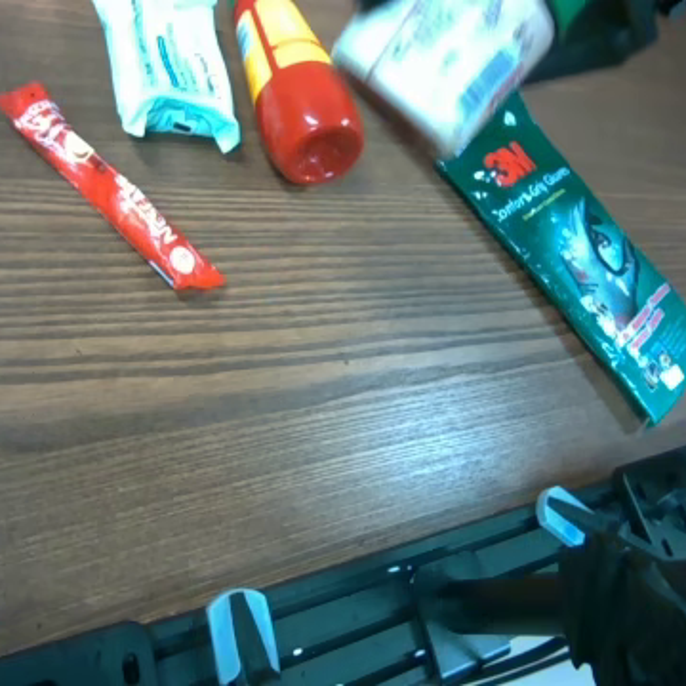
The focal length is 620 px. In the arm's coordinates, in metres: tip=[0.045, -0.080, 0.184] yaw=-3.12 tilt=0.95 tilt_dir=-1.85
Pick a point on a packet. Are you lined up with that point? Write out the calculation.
Packet: at (168, 65)
Spot straight below the gripper: (98, 605)
Offset right in the image ≈ -0.002 m
Offset up in the image ≈ 0.287 m
Image right, in the arm's axes = (cos(yaw), sin(yaw)) = (cos(-3.12), sin(-3.12)) = (-1.000, -0.022)
Image up, in the arm's axes = (-sin(yaw), cos(yaw)) = (0.022, -1.000)
Move = offset right × image right + offset up × image up = -0.002 × (-1.000, -0.022) + 0.287 × (0.022, -1.000) = (0.008, -0.287) m
Target = tip + move = (0.045, -0.080) + (0.008, -0.287) = (0.053, -0.367) m
Length of the move = √(0.008² + (-0.287)²) = 0.287 m
Lined up (within 0.02 m)? 0.287 ≥ 0.02, so no
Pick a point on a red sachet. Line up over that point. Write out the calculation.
Red sachet: at (117, 199)
Spot straight below the gripper: (98, 605)
Offset right in the image ≈ -0.018 m (measured in the arm's xy plane; from this camera angle, the point appears right of the landing spot)
Offset up in the image ≈ 0.199 m
Image right, in the arm's axes = (cos(yaw), sin(yaw)) = (cos(-3.12), sin(-3.12)) = (-1.000, -0.022)
Image up, in the arm's axes = (-sin(yaw), cos(yaw)) = (0.022, -1.000)
Move = offset right × image right + offset up × image up = -0.018 × (-1.000, -0.022) + 0.199 × (0.022, -1.000) = (0.022, -0.199) m
Target = tip + move = (0.045, -0.080) + (0.022, -0.199) = (0.067, -0.279) m
Length of the move = √(0.022² + (-0.199)²) = 0.200 m
Lined up to begin with (within 0.02 m)? 0.200 ≥ 0.02, so no
